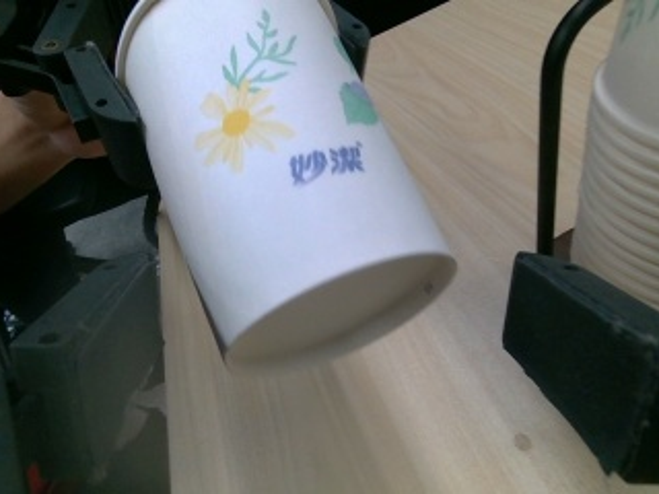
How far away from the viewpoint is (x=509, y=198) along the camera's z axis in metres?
0.267

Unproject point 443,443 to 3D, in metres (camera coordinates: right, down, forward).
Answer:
(0.046, 0.080, 0.187)

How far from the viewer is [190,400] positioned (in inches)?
9.13

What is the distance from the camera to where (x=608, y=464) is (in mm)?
90

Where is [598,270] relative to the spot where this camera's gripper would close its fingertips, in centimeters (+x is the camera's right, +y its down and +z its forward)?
(9.2, 0.2, 4.7)

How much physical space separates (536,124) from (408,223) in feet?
0.901

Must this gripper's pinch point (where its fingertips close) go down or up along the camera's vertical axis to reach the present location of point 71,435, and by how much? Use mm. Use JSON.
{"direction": "down", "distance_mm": 28}

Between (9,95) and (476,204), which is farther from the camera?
(476,204)

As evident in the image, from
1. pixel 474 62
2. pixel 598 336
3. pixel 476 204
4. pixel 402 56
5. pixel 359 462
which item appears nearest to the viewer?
pixel 598 336

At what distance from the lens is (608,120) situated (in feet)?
0.420

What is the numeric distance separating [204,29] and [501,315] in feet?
0.619

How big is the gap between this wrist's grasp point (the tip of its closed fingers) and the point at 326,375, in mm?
123

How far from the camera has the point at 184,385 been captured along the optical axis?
239 millimetres

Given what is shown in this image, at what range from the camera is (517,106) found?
32.3cm

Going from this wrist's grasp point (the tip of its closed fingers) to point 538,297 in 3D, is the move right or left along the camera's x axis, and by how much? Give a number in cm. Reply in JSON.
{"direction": "right", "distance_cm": 4.8}

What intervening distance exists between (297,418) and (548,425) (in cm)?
10.5

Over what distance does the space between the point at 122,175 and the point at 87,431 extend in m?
0.053

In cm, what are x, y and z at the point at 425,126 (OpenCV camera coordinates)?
(7.0, -8.9, 33.8)

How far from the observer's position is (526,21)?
39.8 cm

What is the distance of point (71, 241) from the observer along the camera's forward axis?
152.1 cm

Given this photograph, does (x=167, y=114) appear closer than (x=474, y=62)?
Yes

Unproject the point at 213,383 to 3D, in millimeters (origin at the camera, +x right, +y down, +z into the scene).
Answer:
(-63, 74, 236)

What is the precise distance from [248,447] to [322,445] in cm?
3.6

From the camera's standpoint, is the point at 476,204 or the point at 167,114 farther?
the point at 476,204

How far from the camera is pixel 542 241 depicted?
0.627ft

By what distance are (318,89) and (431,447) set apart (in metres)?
0.162

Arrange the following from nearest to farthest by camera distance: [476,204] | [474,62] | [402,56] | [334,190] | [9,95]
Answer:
[334,190]
[9,95]
[476,204]
[474,62]
[402,56]
